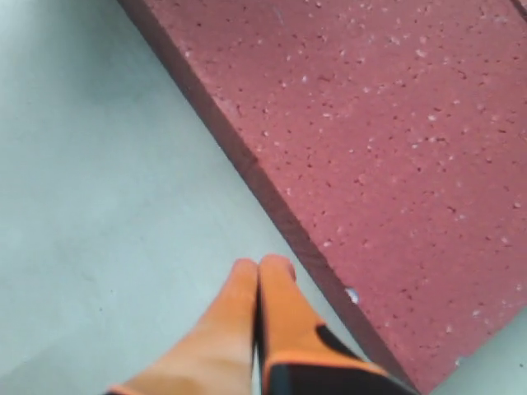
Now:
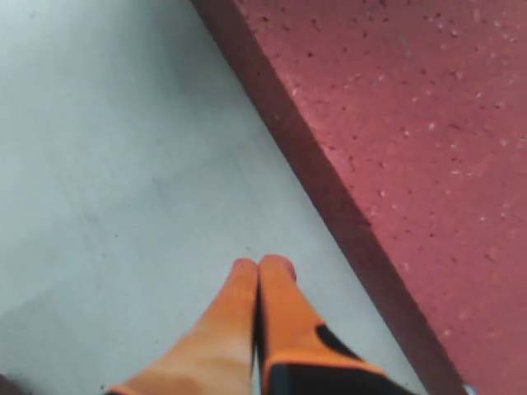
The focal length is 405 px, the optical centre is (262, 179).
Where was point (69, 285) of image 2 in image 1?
[69, 339]
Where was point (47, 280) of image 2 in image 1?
[49, 336]
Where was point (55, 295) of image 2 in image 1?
[57, 349]
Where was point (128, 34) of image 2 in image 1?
[114, 113]
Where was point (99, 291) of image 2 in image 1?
[96, 343]
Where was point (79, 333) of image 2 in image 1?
[80, 383]
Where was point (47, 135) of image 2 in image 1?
[46, 205]
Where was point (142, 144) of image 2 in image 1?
[131, 206]
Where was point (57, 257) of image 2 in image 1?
[57, 314]
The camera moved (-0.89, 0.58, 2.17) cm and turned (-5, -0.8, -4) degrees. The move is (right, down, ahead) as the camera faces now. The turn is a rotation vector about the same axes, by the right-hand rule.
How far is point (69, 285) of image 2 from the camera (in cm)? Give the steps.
Match in image 1: (69, 339)
Lens distortion: small
Without the rotation = (69, 339) rotated by (5, 0.8, 4) degrees = (72, 286)
Shift in x = 72 − 69 = 3 px, too small to triangulate
Estimated depth ≈ 14.8 cm
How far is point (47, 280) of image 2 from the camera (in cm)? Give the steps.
Match in image 1: (49, 336)
Lens distortion: small
Without the rotation = (49, 336) rotated by (5, 0.8, 4) degrees = (53, 281)
Shift in x = 53 − 47 = 6 px, too small to triangulate
Estimated depth ≈ 14.7 cm
